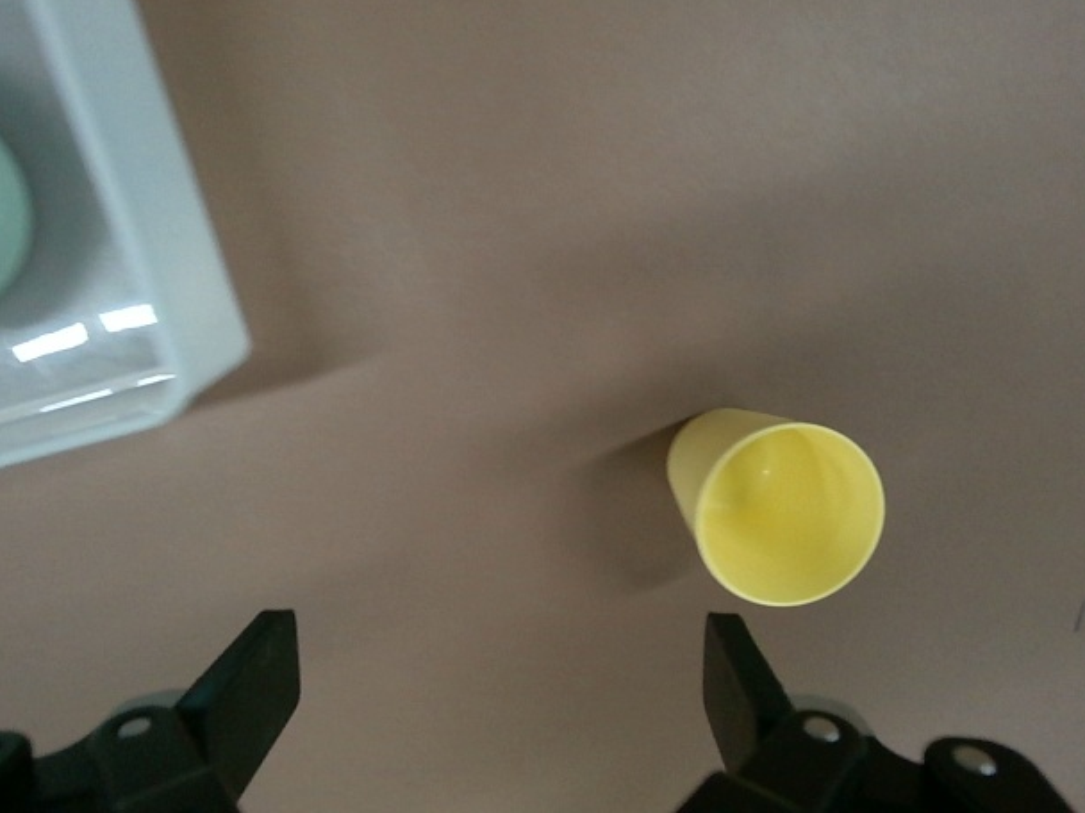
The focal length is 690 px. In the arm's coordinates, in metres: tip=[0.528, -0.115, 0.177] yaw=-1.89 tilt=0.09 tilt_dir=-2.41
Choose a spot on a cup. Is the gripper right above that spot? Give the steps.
Cup: pixel (778, 496)
Where the gripper would land: (494, 470)
Gap right in the picture ≈ 0.138 m
Gap up in the picture ≈ -0.015 m
Picture right, in the arm's axes = (cos(yaw), sin(yaw)) = (cos(-1.89), sin(-1.89)) = (-0.314, -0.949)
Picture up, in the arm's axes = (-sin(yaw), cos(yaw)) = (0.949, -0.314)
Move = gap right * picture right + gap up * picture up = 0.138 * (-0.314, -0.949) + (-0.015) * (0.949, -0.314) = (-0.058, -0.126) m
Target = tip + move = (0.528, -0.115) + (-0.058, -0.126) = (0.470, -0.241) m
Length of the move = sqrt((-0.058)^2 + (-0.126)^2) = 0.139 m
Lined up (within 0.02 m)? 0.139 >= 0.02, so no
